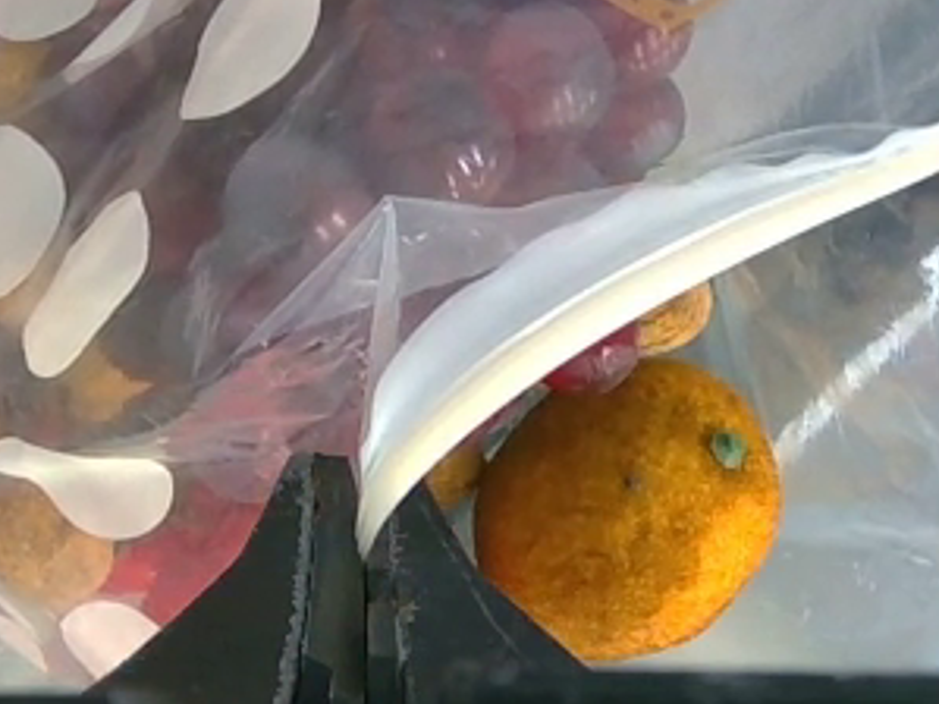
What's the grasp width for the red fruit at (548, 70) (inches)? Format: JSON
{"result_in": 0.6}
